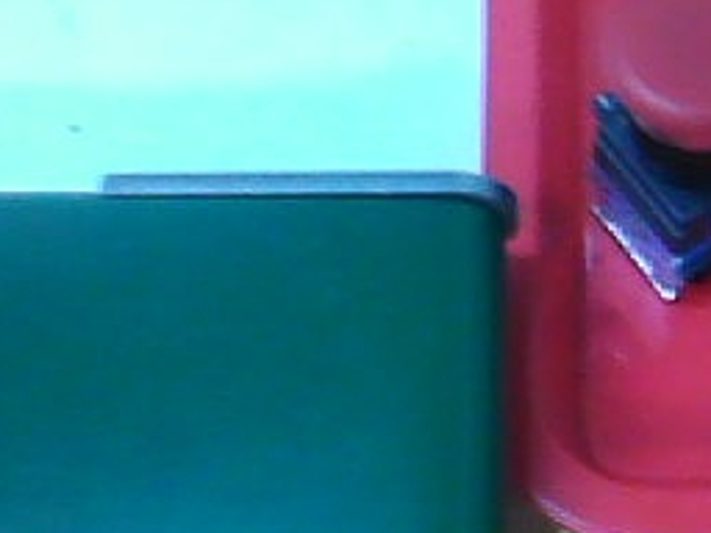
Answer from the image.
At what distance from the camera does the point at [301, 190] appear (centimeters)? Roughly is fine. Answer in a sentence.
It's roughly 27cm from the lens.
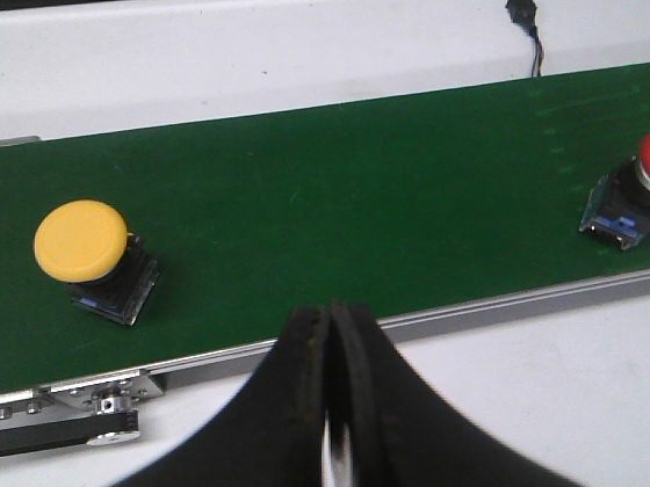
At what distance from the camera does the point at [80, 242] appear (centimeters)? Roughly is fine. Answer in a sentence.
It's roughly 25cm from the lens.
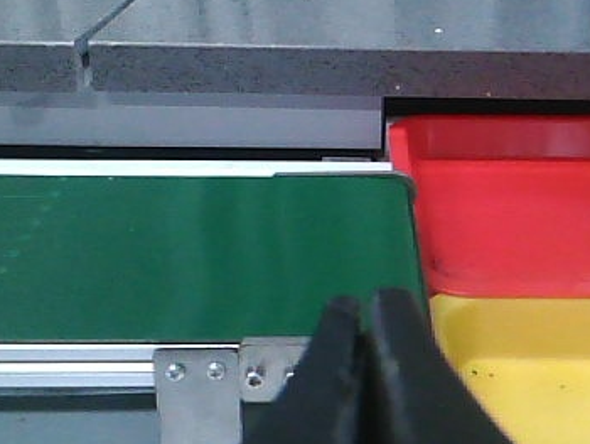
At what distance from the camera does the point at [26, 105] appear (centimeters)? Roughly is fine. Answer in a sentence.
It's roughly 65cm from the lens.
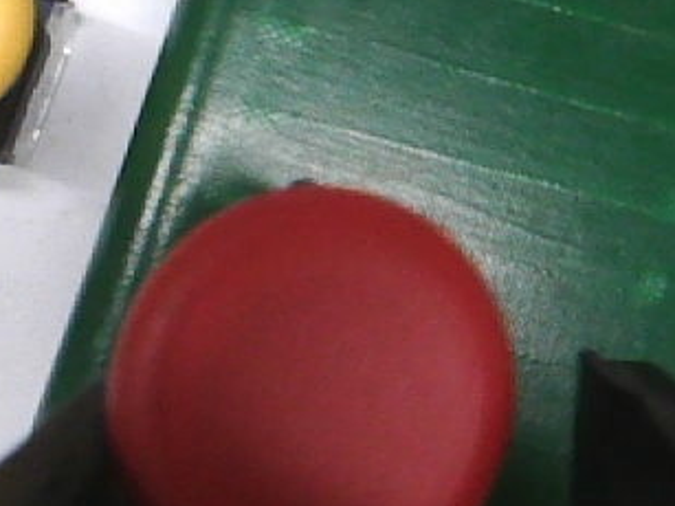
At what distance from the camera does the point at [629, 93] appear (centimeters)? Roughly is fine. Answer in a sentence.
It's roughly 19cm from the lens.
